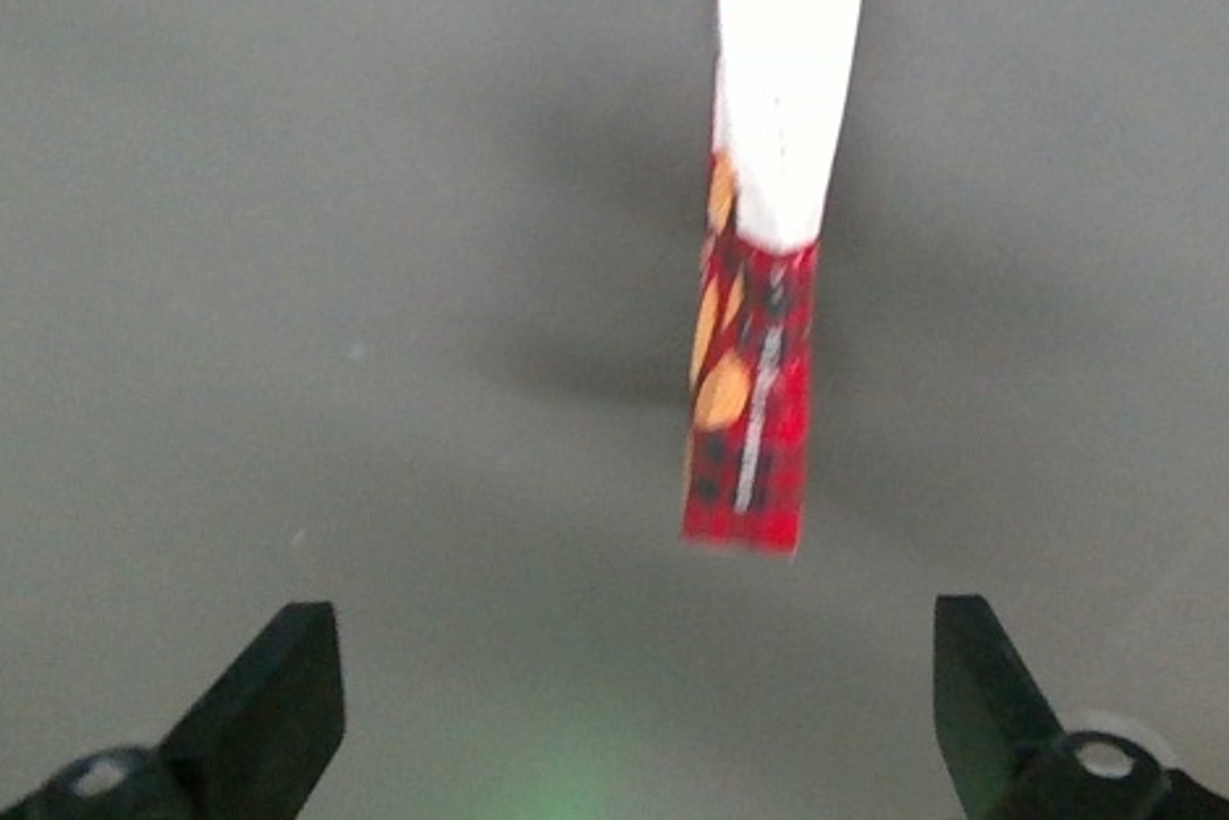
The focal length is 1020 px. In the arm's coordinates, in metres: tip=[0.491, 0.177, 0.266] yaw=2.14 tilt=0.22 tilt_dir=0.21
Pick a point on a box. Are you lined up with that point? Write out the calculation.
Box: pixel (763, 271)
Where the gripper would land: (706, 239)
Gap right in the picture: about 0.020 m
Gap up in the picture: about -0.004 m
Picture right, in the arm's axes = (cos(yaw), sin(yaw)) = (cos(2.14), sin(2.14)) = (-0.539, 0.842)
Picture up, in the arm's axes = (-sin(yaw), cos(yaw)) = (-0.842, -0.539)
Move = gap right * picture right + gap up * picture up = 0.020 * (-0.539, 0.842) + (-0.004) * (-0.842, -0.539) = (-0.007, 0.019) m
Target = tip + move = (0.491, 0.177) + (-0.007, 0.019) = (0.484, 0.196) m
Length of the move = sqrt((-0.007)^2 + 0.019^2) = 0.02025 m
Lined up (within 0.02 m)? 0.02025 >= 0.02, so no
